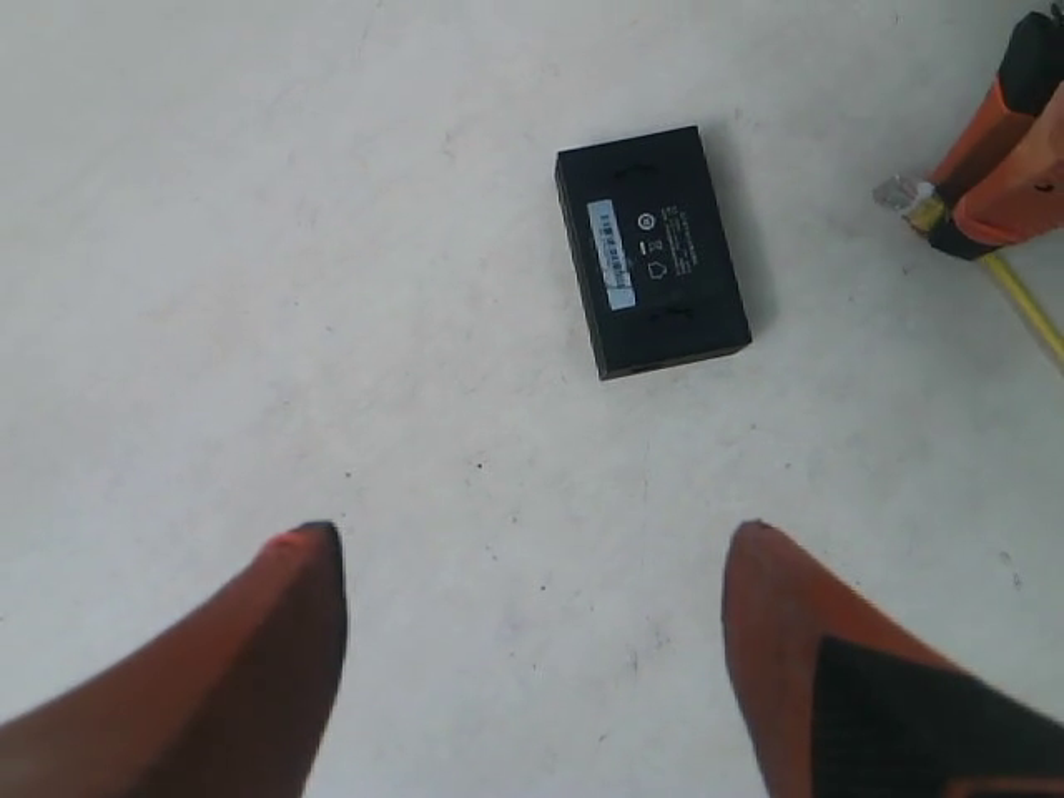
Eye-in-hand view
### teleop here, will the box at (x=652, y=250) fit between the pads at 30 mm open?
No.

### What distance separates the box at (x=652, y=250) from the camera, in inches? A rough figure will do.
It's 11 in away.

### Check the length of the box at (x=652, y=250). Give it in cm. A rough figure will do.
8 cm end to end.

